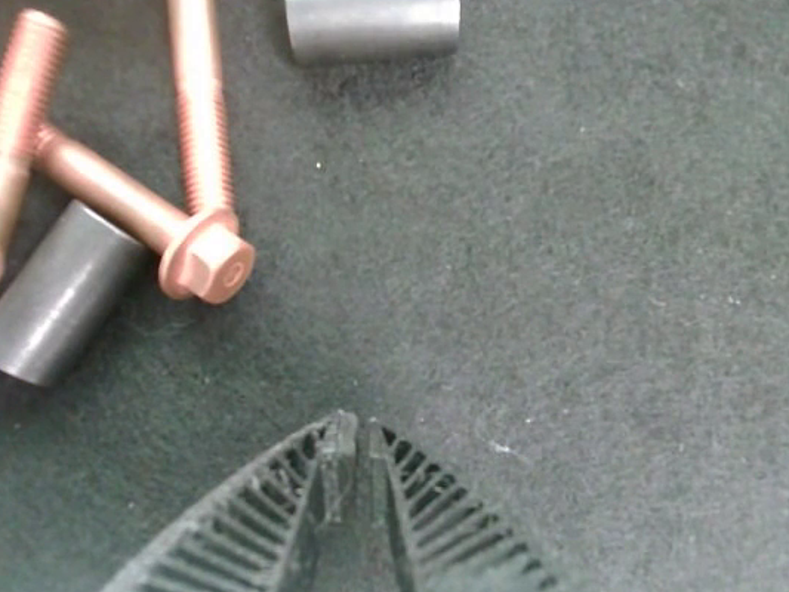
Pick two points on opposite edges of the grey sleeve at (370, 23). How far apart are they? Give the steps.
Physical size: about 4.2 cm
Opposite edges: (286, 23), (459, 23)
Size in pixels = 459 - 286 = 173 px
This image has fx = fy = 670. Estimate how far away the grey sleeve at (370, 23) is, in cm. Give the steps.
Depth = focal length * physical size / size in pixels = 670 * 4.2 / 173 = 16.3 cm
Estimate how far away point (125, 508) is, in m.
0.160
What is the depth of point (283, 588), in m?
0.094
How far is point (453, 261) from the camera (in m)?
0.171
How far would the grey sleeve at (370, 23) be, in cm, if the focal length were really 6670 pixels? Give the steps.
Depth = focal length * physical size / size in pixels = 6670 * 4.2 / 173 = 161.9 cm
